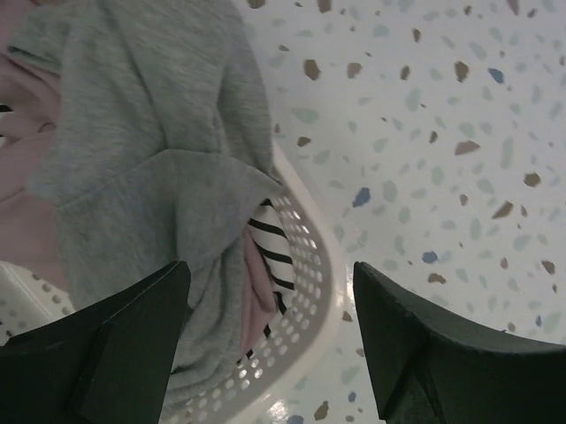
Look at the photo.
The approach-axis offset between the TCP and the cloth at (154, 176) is 6.6 centimetres.
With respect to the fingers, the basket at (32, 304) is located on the left.
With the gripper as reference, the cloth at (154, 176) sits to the left.
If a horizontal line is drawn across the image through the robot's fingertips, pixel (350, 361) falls below it.
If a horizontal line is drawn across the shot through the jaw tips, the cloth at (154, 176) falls above it.
